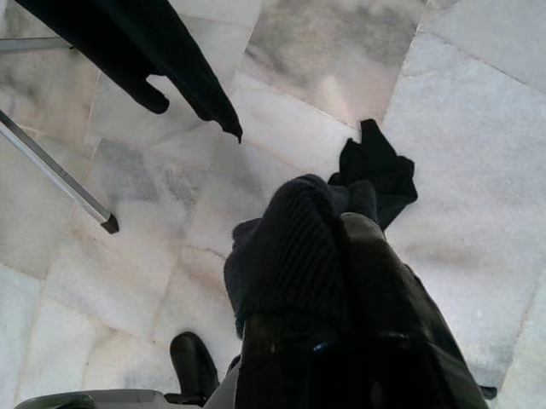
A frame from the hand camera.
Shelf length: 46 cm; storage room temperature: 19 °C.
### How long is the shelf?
46 cm

### the depth at the dark cloth seen at [375, 169]? In cm, please. Digits only.
62.9

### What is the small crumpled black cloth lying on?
The tiled floor

### Need depth of the spot at pixel [298, 226] from the camera. In cm, please. Digits only.
6.6

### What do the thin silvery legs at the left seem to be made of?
They seem to be made of metal.

### Find the distance between the spot at pixel [220, 184] and the camera. In cm, please. Digits only.
67.7

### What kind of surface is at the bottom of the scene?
Pale marble-like tile floor

